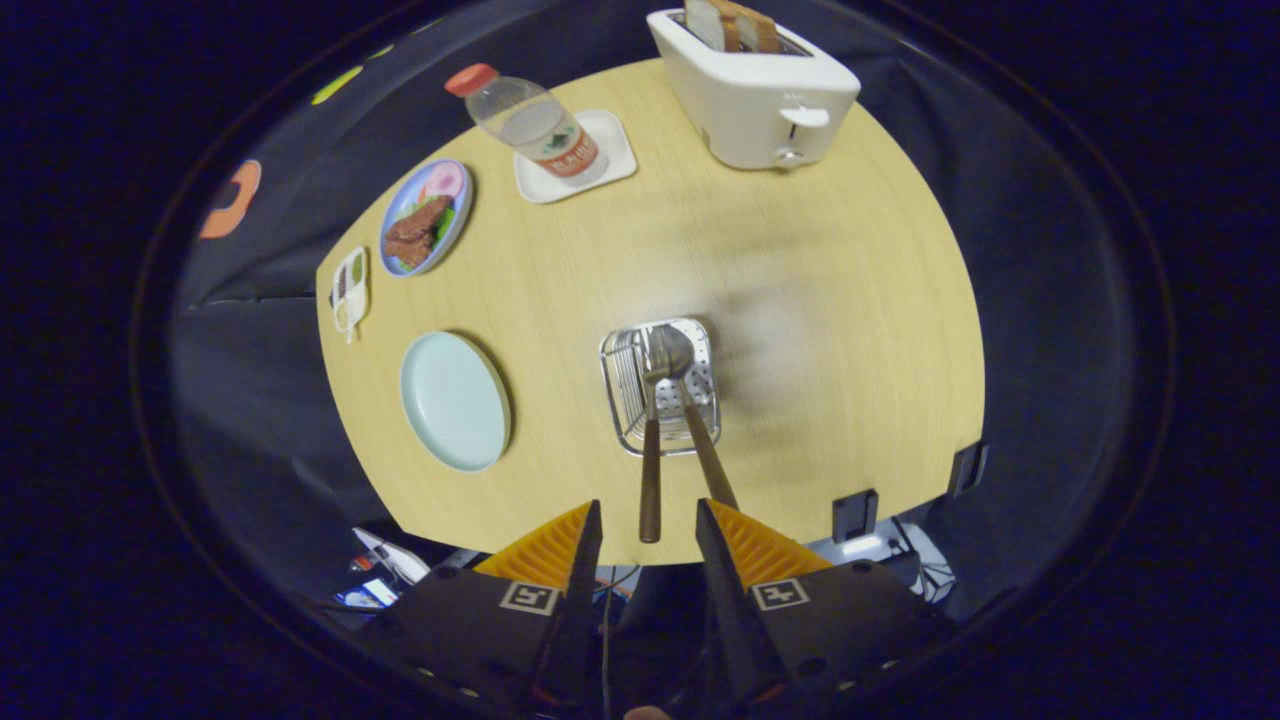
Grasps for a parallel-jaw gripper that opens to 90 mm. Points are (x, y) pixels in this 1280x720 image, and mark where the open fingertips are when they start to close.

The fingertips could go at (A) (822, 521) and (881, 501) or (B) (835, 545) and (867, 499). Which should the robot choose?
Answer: A

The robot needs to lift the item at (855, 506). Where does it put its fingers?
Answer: [[823, 522], [879, 507]]

